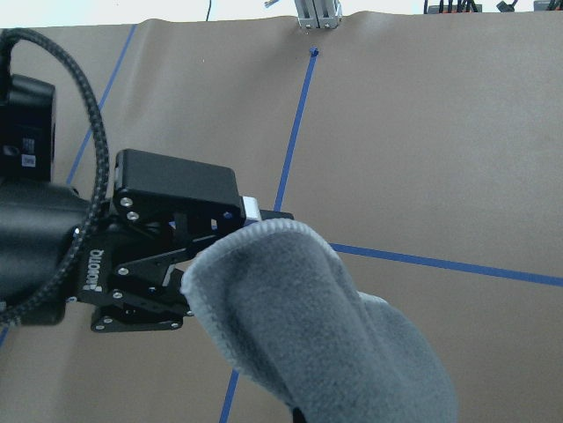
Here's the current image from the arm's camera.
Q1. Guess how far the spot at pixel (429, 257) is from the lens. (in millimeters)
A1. 513

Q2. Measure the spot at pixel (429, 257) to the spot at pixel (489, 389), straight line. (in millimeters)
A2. 159

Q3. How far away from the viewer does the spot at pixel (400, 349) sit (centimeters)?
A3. 19.6

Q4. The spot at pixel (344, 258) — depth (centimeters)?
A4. 54.4

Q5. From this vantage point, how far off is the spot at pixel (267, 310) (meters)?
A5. 0.177

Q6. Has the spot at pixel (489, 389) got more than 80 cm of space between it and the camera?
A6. nope

